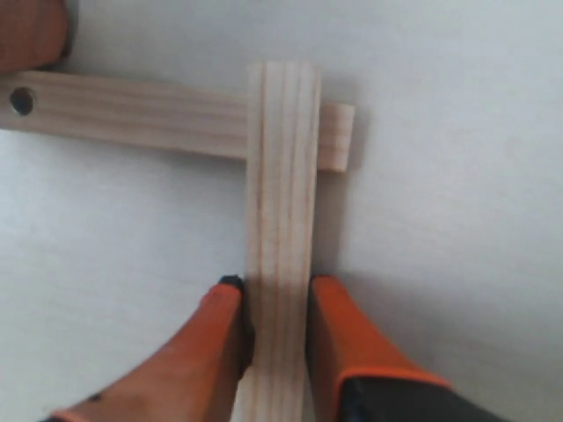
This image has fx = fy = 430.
Input: Can you estimate how far the spot at (x=449, y=91) is from the spot at (x=21, y=41)? Give it in m. Return JSON.
Output: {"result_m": 0.108}
Input: Find the crosswise stick. Give the pixel, then the depth in m. Return JSON.
Output: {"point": [133, 110], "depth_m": 0.108}
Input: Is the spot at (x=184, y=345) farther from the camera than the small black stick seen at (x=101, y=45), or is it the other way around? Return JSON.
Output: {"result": null}
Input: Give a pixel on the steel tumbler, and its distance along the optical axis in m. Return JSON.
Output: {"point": null, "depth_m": null}
